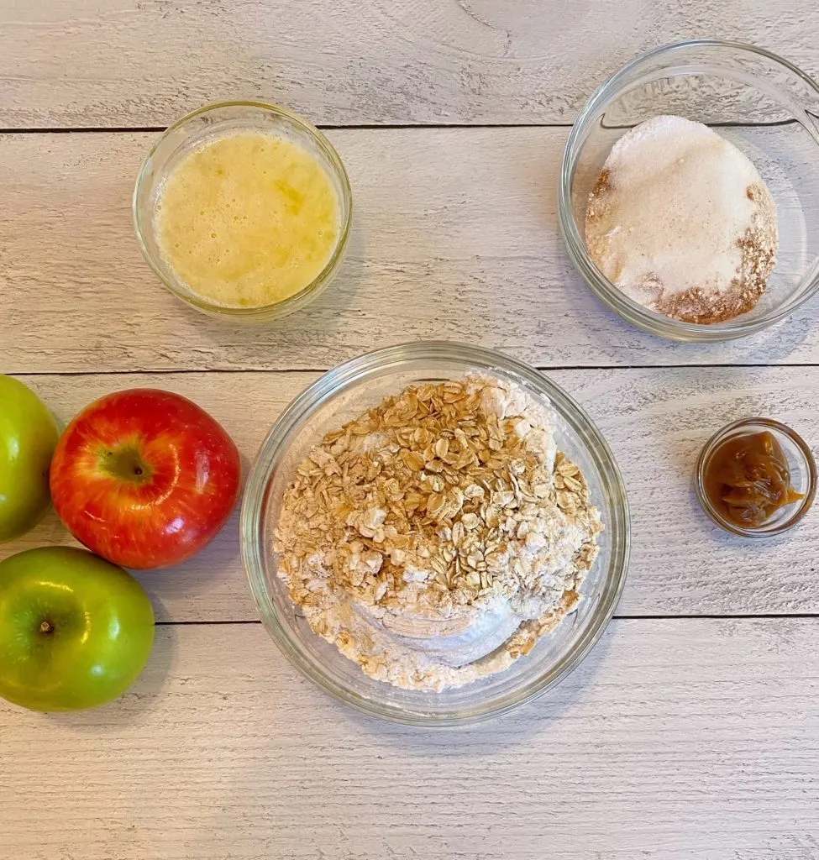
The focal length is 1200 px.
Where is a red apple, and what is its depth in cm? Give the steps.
Pixel: (144, 477)
Edge pixels: (51, 475), (239, 479)
Size in pixels = √((239 − 51)² + (479 − 475)²) = 188 px
True size ≈ 8.2 cm
Distance from the camera = focal length × true size / size in pixels = 1200 × 8.2 / 188 = 52.3 cm
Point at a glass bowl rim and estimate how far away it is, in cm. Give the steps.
Pixel: (398, 361)
Edge pixels: (257, 458), (618, 595)
Size in pixels = √((618 − 257)² + (595 − 458)²) = 386 px
True size ≈ 17.7 cm
Distance from the camera = focal length × true size / size in pixels = 1200 × 17.7 / 386 = 55.0 cm
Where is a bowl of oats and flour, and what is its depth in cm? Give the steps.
Pixel: (434, 532)
Edge pixels: (242, 514), (627, 552)
Size in pixels = √((627 − 242)² + (552 − 514)²) = 387 px
True size ≈ 17.1 cm
Distance from the camera = focal length × true size / size in pixels = 1200 × 17.1 / 387 = 53.0 cm
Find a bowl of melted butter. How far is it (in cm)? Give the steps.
Pixel: (244, 210)
Edge pixels: (171, 126), (316, 296)
Size in pixels = √((316 − 171)² + (296 − 126)²) = 223 px
True size ≈ 10.4 cm
Distance from the camera = focal length × true size / size in pixels = 1200 × 10.4 / 223 = 56.0 cm
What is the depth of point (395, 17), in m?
0.578
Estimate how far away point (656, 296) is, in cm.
55.7
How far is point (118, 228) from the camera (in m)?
0.576
